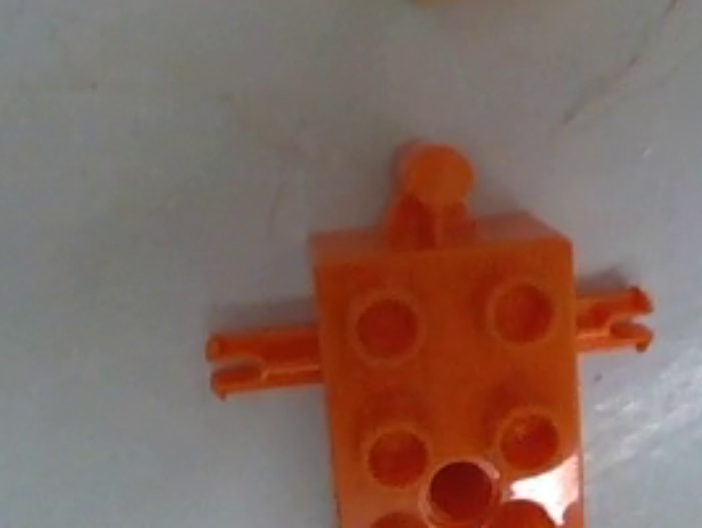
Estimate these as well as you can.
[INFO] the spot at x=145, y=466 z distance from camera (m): 0.145
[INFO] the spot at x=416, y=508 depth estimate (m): 0.129
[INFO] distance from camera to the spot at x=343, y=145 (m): 0.138
